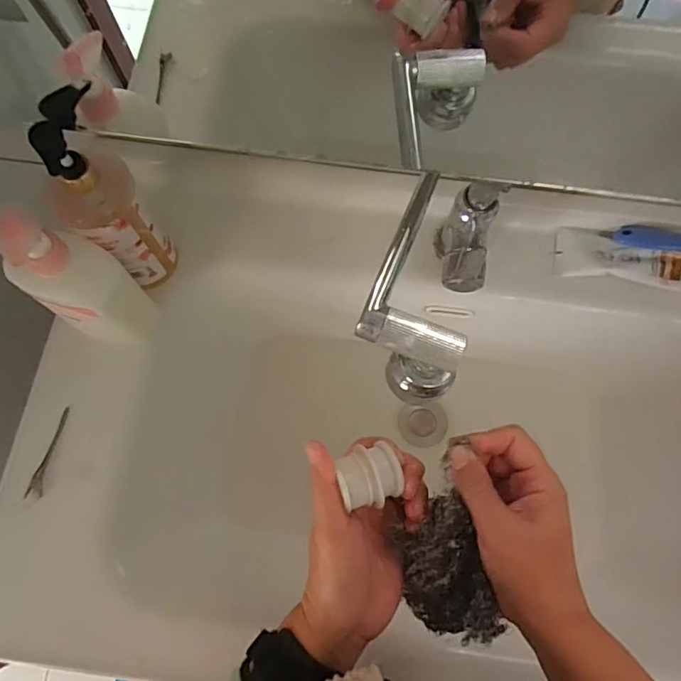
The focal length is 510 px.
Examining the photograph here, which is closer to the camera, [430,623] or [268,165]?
[430,623]

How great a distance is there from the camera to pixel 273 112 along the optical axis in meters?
0.656

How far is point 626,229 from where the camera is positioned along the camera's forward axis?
53.9 cm

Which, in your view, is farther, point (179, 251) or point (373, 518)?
point (179, 251)

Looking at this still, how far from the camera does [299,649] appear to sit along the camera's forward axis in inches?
12.35

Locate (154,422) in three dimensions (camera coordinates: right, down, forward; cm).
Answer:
(-18.8, 8.3, 52.1)

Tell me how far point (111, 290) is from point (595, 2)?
67.8 centimetres

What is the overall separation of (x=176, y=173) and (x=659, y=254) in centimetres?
50.6

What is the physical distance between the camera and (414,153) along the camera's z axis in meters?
0.389

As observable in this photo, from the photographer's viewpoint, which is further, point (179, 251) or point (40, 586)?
point (179, 251)

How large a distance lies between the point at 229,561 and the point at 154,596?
0.303 ft

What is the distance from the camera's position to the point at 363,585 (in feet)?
1.068

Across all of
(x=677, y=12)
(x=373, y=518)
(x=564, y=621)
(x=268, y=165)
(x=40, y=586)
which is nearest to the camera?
(x=564, y=621)

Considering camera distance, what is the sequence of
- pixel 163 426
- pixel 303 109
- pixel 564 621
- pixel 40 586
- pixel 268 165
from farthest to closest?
pixel 303 109
pixel 268 165
pixel 163 426
pixel 40 586
pixel 564 621

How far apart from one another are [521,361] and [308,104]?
0.417 metres

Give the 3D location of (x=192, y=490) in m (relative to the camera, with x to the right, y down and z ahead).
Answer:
(-0.157, 0.160, 0.549)

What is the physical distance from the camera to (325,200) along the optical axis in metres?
0.629

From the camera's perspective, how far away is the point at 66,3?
825 mm

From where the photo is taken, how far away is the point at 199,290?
1.860 ft

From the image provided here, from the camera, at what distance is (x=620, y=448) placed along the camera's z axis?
558mm

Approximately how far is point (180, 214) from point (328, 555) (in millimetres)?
388

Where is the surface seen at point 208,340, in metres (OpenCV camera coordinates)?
(-0.148, 0.000, 0.578)

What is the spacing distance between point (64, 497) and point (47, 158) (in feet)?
0.990
